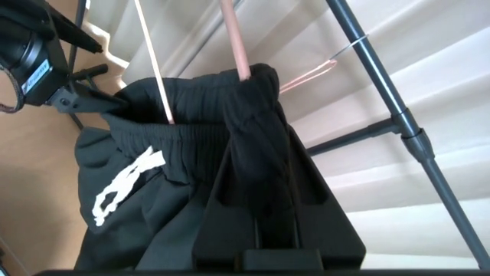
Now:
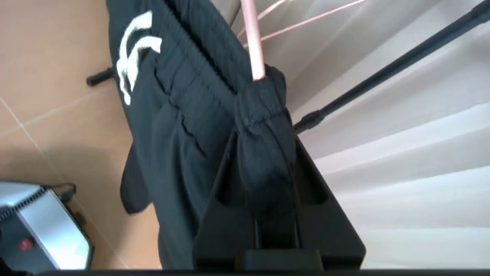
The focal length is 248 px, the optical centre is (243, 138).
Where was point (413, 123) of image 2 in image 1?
[333, 175]
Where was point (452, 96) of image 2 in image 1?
[360, 161]
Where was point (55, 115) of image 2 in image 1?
out of view
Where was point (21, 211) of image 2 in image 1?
out of view
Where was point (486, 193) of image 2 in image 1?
[379, 232]
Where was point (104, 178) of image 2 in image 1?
[32, 202]
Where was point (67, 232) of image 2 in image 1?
out of view
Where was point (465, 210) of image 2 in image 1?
[366, 244]
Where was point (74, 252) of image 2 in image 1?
out of view
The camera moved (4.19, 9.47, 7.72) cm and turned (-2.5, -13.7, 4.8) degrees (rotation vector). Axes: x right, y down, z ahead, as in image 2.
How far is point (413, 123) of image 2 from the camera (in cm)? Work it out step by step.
Same point in image 1: (333, 175)
Lens distortion: small
Corrected for the turn = (333, 175) rotated by (2.5, 13.7, -4.8) degrees = (410, 157)
Parallax in y = 157 - 123 = 34 px
Pixels from centre = 157 - 138 = 19 px
Depth = (focal length · move down - pixels from centre · move ahead) / parallax = (248 · 9.47 - 19 · 7.72) / 34 = (2348.56 - 146.68) / 34 = 2201.88 / 34 = 64.8 cm
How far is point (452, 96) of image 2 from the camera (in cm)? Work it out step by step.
Same point in image 1: (360, 161)
Lens distortion: small
Corrected for the turn = (360, 161) rotated by (2.5, 13.7, -4.8) degrees = (444, 139)
Parallax in y = 139 - 96 = 43 px
Pixels from centre = 139 - 138 = 1 px
Depth = (focal length · move down - pixels from centre · move ahead) / parallax = (248 · 9.47 - 1 · 7.72) / 43 = (2348.56 - 7.72) / 43 = 2340.84 / 43 = 54.4 cm
